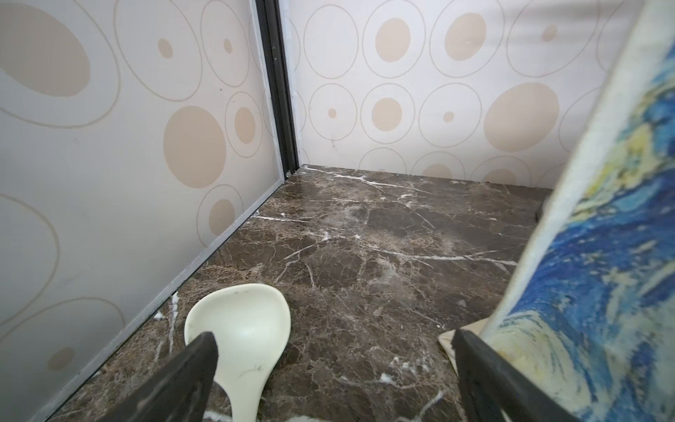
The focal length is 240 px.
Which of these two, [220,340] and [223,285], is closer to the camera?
[220,340]

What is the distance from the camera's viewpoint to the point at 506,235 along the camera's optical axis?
1.019 ft

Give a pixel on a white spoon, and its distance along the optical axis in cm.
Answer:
[241,329], 19.3 cm

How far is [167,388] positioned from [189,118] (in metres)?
0.330

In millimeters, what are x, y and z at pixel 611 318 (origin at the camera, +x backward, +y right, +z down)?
(-102, 120, 44)

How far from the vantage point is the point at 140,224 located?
27.2 cm

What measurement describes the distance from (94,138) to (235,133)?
0.646 feet

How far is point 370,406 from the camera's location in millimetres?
168

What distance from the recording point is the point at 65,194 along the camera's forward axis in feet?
0.682

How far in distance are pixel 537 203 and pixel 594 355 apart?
332 millimetres

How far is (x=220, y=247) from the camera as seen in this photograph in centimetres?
31.1

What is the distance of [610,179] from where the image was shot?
0.264 feet

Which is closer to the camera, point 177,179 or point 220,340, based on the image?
point 220,340

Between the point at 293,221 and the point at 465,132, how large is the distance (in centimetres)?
34.5

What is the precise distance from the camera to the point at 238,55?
1.270 ft

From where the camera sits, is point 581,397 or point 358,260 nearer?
point 581,397

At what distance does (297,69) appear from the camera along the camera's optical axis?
0.469m

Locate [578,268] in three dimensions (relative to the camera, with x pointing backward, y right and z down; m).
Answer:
(-0.105, 0.109, 0.024)
